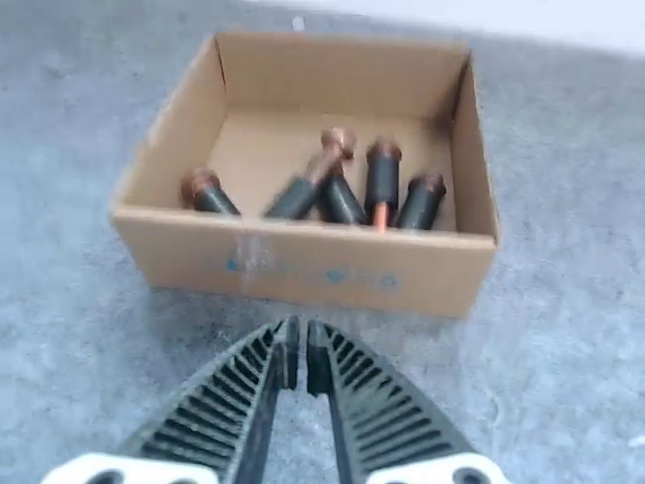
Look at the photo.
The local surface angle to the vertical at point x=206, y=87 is 3 degrees.
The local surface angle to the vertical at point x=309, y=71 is 1 degree.
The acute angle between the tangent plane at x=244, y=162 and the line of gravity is 90 degrees.
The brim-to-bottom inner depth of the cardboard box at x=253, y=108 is 2.0 in.
